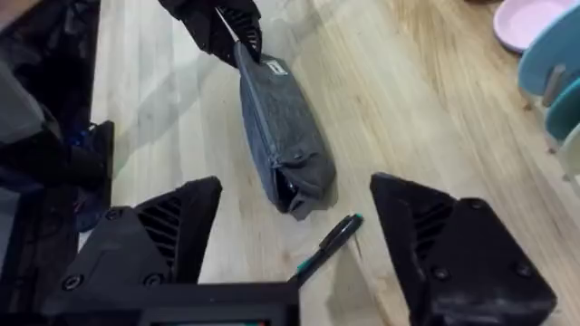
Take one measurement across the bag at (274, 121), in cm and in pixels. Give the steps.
Actual span: about 22.2 cm
Endpoints: (241, 43), (312, 209)
Span in the image = sqrt((312 - 241)^2 + (209 - 43)^2) = 181 px
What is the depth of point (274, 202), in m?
0.36
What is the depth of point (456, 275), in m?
0.11
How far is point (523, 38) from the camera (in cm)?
33.9
